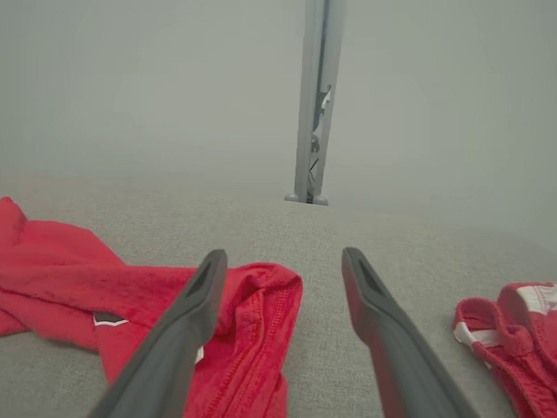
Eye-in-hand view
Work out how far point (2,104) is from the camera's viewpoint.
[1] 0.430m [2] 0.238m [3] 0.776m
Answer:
[3]
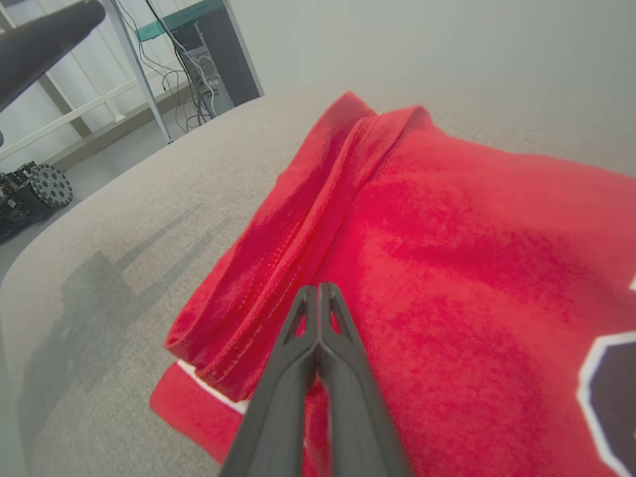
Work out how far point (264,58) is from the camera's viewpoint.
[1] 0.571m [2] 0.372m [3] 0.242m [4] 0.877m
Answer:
[4]
